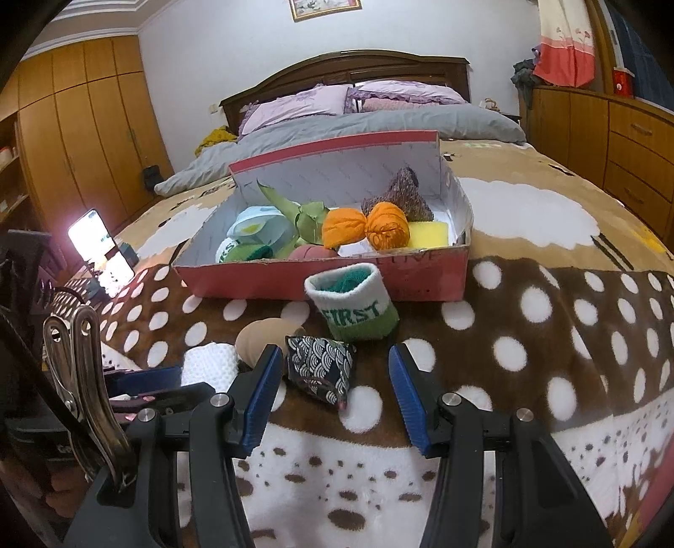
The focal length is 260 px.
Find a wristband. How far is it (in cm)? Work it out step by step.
Location: (352, 308)
Edges: (337, 268), (366, 339)
Apparent span = √((366 - 337)² + (339 - 268)²) = 77 px
True span ≈ 5.1 cm
Distance = focal length · true span / apparent span = 260 · 5.1 / 77 = 17.2 cm
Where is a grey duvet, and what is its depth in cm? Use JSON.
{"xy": [358, 122], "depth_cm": 83.2}
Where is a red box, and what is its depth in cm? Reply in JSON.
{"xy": [246, 279], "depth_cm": 21.3}
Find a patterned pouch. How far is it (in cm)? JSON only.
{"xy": [318, 365], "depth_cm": 14.2}
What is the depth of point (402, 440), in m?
0.119
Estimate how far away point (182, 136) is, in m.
2.020
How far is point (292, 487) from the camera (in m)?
0.110
